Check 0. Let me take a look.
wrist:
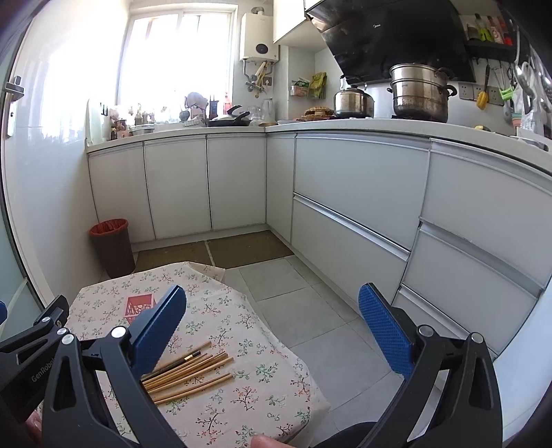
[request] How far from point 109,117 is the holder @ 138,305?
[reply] 66.1 inches
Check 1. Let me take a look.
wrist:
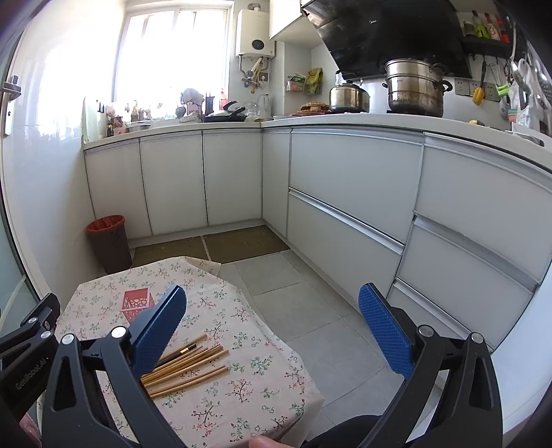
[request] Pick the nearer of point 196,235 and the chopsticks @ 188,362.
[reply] The chopsticks @ 188,362
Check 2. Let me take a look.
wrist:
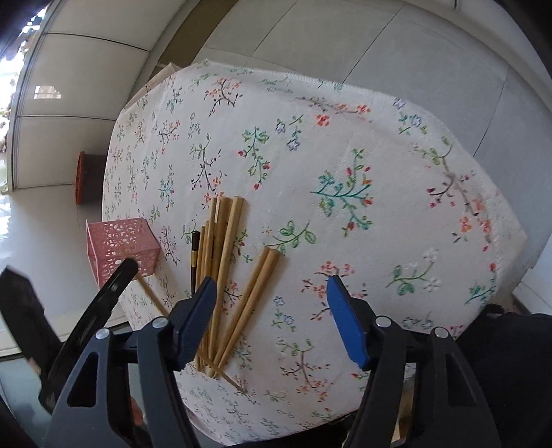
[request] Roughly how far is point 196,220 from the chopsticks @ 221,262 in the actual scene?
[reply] 2.3 inches
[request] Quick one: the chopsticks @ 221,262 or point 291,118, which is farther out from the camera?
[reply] The chopsticks @ 221,262
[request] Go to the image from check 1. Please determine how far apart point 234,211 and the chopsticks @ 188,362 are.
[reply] 47.3 inches
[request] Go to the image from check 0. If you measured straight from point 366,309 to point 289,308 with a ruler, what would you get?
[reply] 33.8 inches
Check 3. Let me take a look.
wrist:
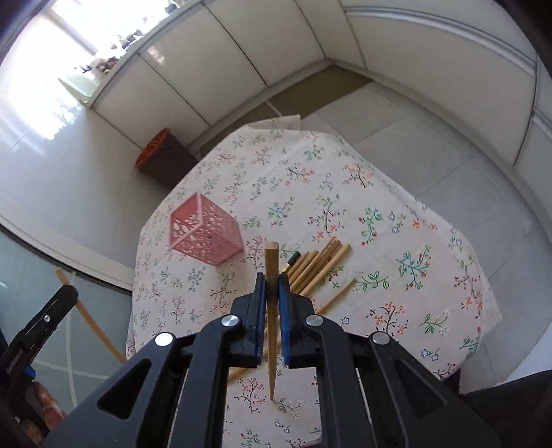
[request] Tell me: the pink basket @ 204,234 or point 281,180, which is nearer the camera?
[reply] The pink basket @ 204,234
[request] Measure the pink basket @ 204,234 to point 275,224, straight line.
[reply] 4.5 inches
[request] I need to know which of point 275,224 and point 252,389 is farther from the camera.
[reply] Point 275,224
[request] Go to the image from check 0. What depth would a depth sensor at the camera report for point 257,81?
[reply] 62.0 inches
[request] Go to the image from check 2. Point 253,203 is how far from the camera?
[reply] 7.0 inches
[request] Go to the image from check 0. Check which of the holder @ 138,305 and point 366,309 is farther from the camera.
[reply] The holder @ 138,305
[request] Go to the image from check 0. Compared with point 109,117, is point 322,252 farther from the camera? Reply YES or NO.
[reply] NO
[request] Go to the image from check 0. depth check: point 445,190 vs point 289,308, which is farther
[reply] Point 289,308
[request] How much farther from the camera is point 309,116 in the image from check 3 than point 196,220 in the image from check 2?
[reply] 24.7 inches
